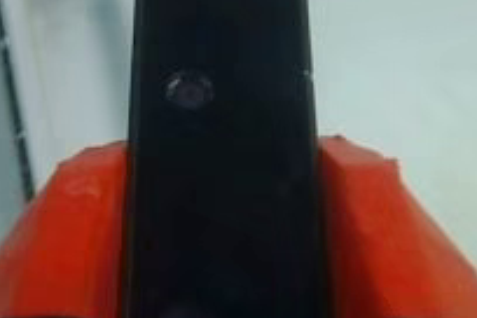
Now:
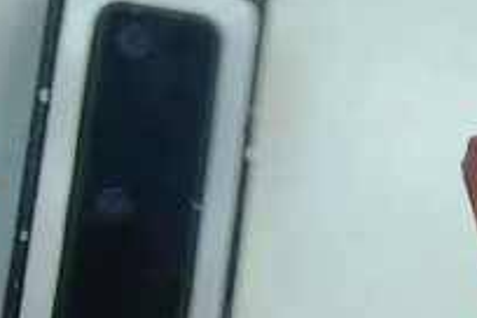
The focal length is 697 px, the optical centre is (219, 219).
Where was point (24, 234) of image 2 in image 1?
[20, 136]
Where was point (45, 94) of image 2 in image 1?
[5, 41]
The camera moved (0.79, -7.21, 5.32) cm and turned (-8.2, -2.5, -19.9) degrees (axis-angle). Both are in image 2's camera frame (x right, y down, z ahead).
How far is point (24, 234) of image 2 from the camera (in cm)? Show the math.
In image 1: (20, 136)
Lens distortion: small
With the camera's turn undone = (20, 136) rotated by (8.2, 2.5, 19.9) degrees = (104, -24)
Parallax in y = -24 − 234 = -258 px
Pixels from centre = -24 − 219 = -243 px
Depth = (focal length × move down − pixels from centre × move ahead) ÷ parallax = (697 × (-7.21) − (-243) × 5.32) ÷ (-258) = (-5025.37 − (-1292.76)) ÷ (-258) = -3732.61 ÷ (-258) = 14.5 cm
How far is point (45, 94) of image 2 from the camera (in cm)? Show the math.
In image 1: (5, 41)
Lens distortion: small
With the camera's turn undone = (5, 41) rotated by (8.2, 2.5, 19.9) degrees = (120, -127)
Parallax in y = -127 − 94 = -221 px
Pixels from centre = -127 − 219 = -346 px
Depth = (focal length × move down − pixels from centre × move ahead) ÷ parallax = (697 × (-7.21) − (-346) × 5.32) ÷ (-221) = (-5025.37 − (-1840.72)) ÷ (-221) = -3184.65 ÷ (-221) = 14.4 cm
